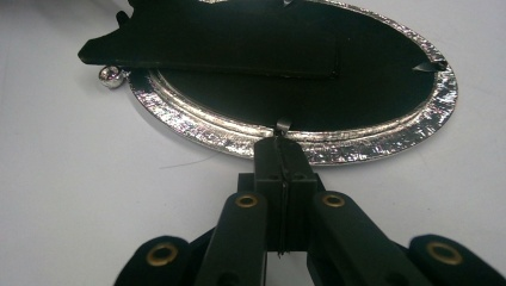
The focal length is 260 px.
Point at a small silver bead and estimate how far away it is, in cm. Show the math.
Position in the image: (111, 78)
Edges: (100, 70), (122, 83)
Size in the image = sqrt((122 - 100)^2 + (83 - 70)^2) = 26 px
Physical size ≈ 1.4 cm
Depth = focal length * physical size / size in the image = 260 * 1.4 / 26 = 14.0 cm
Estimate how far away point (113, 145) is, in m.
0.120
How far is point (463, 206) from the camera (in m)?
0.106
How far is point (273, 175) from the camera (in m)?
0.075
